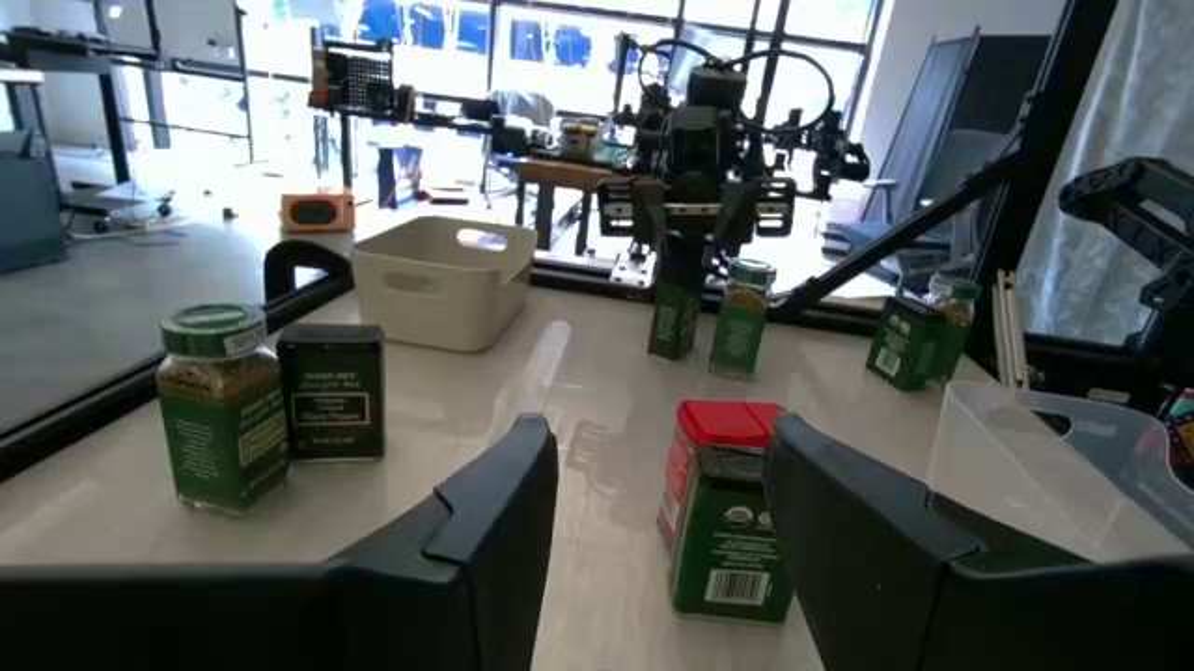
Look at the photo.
Estimate how far the green-lidded jar at (217, 371) lies from the red lid at (719, 422) in the physical scene. (Unit: inches)
Answer:
10.9
The green-lidded jar at (217, 371) length? (Unit: inches)
Answer:
5.0
